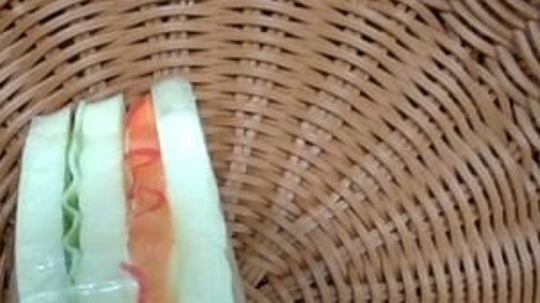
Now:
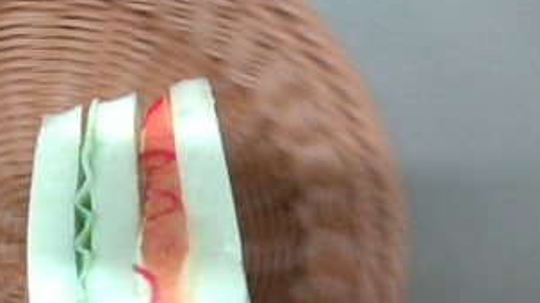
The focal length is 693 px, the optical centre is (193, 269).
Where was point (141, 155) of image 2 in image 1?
moved
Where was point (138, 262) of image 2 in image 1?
moved
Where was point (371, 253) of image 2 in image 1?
out of view
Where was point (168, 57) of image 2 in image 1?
[478, 125]
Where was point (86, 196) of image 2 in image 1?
moved
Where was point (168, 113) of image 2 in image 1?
moved
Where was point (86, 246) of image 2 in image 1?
moved
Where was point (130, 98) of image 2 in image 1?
moved
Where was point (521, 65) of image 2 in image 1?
out of view
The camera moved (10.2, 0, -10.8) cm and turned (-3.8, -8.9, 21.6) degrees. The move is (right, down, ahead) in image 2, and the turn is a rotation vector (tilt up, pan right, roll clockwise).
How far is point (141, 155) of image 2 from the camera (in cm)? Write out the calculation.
Match in image 1: it moved, so can't triangulate
Estimated depth ≈ 16.6 cm
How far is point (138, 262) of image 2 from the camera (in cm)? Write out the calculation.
Match in image 1: it moved, so can't triangulate
Estimated depth ≈ 14.9 cm
